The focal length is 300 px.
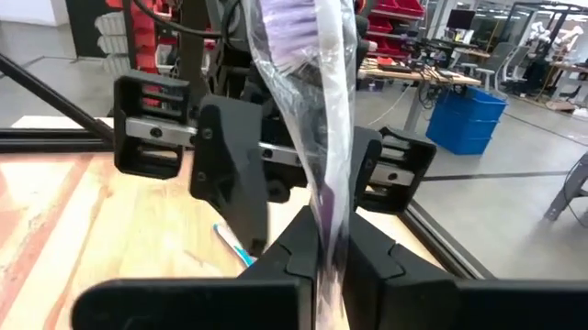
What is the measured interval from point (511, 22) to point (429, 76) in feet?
12.877

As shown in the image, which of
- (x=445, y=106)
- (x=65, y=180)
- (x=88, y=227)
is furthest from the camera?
(x=445, y=106)

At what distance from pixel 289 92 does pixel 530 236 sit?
2568 mm

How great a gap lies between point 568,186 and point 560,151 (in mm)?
2078

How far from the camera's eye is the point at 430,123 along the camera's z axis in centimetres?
340.7

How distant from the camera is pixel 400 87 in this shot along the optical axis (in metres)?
5.261

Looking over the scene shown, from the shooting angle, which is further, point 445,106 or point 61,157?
point 445,106

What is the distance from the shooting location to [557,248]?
1947 mm

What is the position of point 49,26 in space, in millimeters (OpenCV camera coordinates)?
(-3734, -2132, 4437)

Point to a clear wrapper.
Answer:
(321, 109)

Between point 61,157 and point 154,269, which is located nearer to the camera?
point 154,269

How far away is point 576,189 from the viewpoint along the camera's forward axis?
210.7 cm

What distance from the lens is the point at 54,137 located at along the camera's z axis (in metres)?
0.583

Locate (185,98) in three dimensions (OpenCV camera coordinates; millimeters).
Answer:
(-61, -38, 164)

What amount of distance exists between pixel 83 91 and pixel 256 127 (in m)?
3.689

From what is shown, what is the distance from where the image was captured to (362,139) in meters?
0.164

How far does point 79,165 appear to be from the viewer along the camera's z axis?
0.538 metres

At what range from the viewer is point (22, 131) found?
57.3cm
